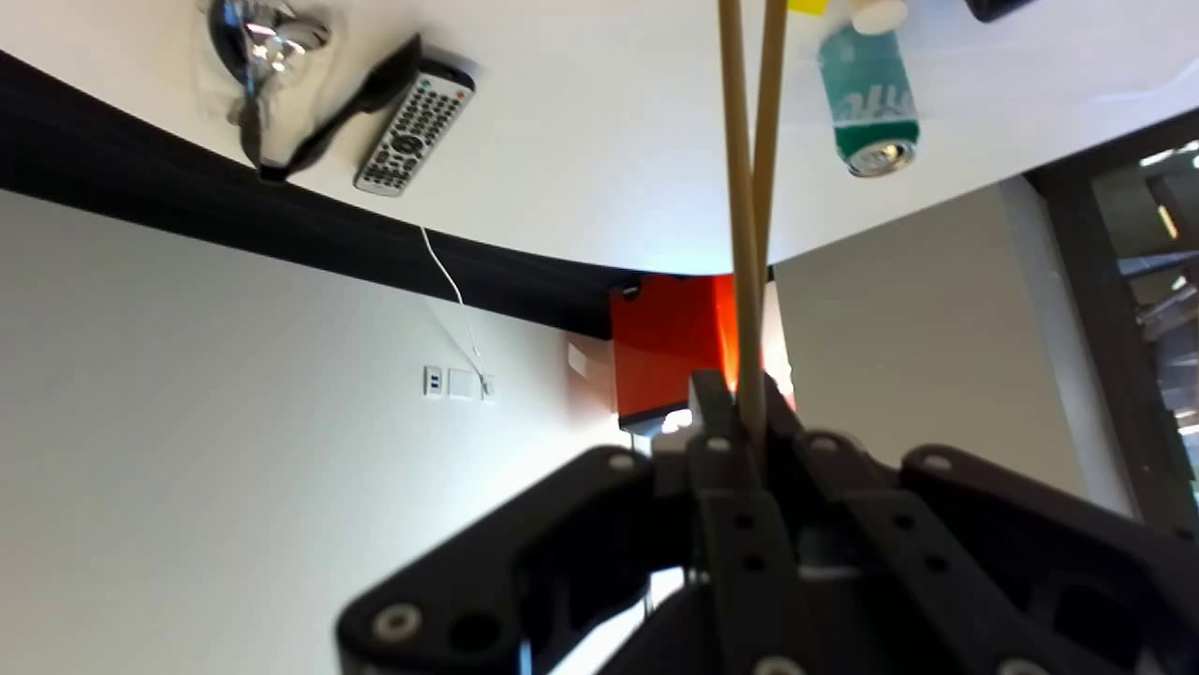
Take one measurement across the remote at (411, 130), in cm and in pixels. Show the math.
Physical span ≈ 4.7 cm
Edge pixels: (391, 119), (436, 145)
Span in the image = √((436 − 391)² + (145 − 119)²) = 52 px
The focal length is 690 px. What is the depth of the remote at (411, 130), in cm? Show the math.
Distance = focal length × physical span / span in the image = 690 × 4.7 / 52 = 62.4 cm
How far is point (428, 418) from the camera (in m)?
2.571
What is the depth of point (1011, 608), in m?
0.078
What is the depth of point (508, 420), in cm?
289.1
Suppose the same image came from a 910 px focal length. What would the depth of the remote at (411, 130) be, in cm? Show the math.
Distance = focal length × physical span / span in the image = 910 × 4.7 / 52 = 82.2 cm
